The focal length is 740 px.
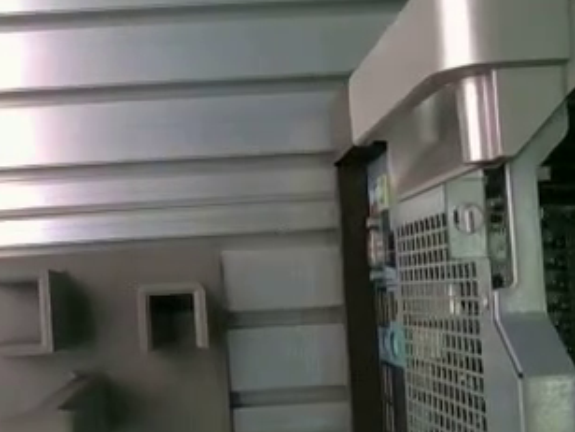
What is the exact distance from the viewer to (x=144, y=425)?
0.356 meters

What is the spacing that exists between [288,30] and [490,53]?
187 mm

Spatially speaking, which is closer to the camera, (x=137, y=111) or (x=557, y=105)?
(x=557, y=105)

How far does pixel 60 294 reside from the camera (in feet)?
1.115

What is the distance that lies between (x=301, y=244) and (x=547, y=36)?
0.601ft

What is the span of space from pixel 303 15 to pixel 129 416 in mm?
223

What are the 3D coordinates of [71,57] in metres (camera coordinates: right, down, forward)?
(-0.111, -0.082, 0.377)

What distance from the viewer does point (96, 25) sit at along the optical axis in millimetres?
381

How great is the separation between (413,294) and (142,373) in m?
0.140

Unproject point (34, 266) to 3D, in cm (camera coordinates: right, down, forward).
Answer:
(-12.7, 2.5, 35.9)

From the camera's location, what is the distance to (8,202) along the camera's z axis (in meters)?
0.365

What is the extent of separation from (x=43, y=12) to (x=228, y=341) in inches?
7.63

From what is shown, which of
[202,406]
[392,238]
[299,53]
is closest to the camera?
[392,238]

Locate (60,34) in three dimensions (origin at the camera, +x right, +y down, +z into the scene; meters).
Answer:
(-0.117, -0.093, 0.377)

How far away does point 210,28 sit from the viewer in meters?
0.388

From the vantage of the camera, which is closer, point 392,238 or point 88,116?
point 392,238

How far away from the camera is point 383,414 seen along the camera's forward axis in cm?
35.8

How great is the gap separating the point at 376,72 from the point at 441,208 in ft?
0.193

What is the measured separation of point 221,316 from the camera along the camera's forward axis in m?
0.369

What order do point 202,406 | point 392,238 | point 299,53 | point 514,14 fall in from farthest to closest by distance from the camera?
point 299,53, point 202,406, point 392,238, point 514,14

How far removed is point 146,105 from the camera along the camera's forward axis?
1.245 feet

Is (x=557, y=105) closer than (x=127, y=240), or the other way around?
(x=557, y=105)

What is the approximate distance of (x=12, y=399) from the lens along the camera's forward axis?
1.141 ft
